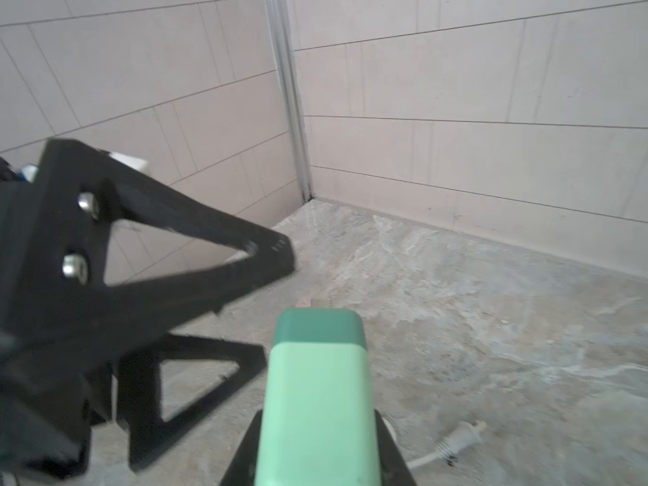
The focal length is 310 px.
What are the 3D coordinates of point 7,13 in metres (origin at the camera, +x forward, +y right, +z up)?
(0.383, -0.406, 0.276)

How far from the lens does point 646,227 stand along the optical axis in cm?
46.1

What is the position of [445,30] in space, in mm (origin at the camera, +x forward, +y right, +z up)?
(497, 189, 310)

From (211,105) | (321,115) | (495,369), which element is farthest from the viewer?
(321,115)

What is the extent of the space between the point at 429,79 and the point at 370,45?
129 mm

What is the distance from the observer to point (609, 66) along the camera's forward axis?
16.10 inches

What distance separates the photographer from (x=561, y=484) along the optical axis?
0.292 metres

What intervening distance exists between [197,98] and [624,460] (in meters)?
0.759

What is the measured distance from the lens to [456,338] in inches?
17.10

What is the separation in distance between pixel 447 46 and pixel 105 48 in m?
0.536

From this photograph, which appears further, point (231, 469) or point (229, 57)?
point (229, 57)

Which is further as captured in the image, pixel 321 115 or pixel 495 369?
pixel 321 115

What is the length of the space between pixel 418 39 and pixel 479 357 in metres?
0.472

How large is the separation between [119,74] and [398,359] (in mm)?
594

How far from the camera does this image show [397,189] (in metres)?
0.692

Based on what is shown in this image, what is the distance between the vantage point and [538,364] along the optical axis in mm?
388

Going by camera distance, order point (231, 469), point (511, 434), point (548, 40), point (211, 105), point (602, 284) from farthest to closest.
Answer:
1. point (211, 105)
2. point (602, 284)
3. point (548, 40)
4. point (511, 434)
5. point (231, 469)

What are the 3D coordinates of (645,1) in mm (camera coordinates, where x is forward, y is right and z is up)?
(368, 361, 254)

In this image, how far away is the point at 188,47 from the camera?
55.6 cm

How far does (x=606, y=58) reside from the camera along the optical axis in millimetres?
407

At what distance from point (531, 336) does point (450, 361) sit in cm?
11.6

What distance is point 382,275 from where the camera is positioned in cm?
56.1
